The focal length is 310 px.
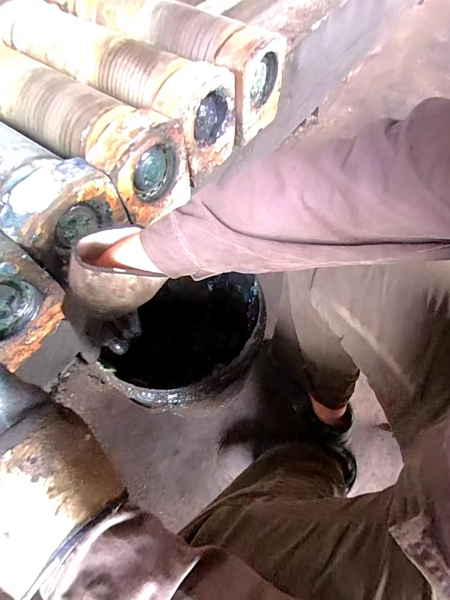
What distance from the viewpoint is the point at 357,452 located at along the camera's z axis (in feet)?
2.306

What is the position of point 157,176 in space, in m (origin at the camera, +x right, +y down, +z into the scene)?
(-0.119, -0.218, 0.569)

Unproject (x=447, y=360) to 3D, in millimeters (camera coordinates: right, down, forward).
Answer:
(254, 70, 353)

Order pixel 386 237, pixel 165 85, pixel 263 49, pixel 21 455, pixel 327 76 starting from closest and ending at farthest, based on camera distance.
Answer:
1. pixel 21 455
2. pixel 386 237
3. pixel 165 85
4. pixel 263 49
5. pixel 327 76

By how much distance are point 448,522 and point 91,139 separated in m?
0.646

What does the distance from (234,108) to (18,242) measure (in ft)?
1.584

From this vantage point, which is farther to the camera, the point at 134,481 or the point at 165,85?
the point at 134,481

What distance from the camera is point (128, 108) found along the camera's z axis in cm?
51.7

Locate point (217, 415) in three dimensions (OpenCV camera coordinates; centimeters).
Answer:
(-1.8, 27.9, 75.0)

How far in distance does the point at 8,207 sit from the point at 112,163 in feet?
0.507

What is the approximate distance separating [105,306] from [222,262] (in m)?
0.150

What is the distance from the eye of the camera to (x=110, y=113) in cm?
50.6

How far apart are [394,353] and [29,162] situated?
0.552 metres

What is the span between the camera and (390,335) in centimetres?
37.5

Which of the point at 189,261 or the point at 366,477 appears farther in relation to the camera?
the point at 366,477

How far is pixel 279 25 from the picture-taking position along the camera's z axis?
1.336 metres

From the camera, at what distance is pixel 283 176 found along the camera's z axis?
29.7 centimetres

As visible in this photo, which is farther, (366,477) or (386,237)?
(366,477)

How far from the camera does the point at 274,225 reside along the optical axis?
313 mm

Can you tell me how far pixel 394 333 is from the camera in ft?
1.221

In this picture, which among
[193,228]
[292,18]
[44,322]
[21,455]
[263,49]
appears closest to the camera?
[21,455]

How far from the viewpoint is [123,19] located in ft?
2.336

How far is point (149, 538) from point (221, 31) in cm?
81.9
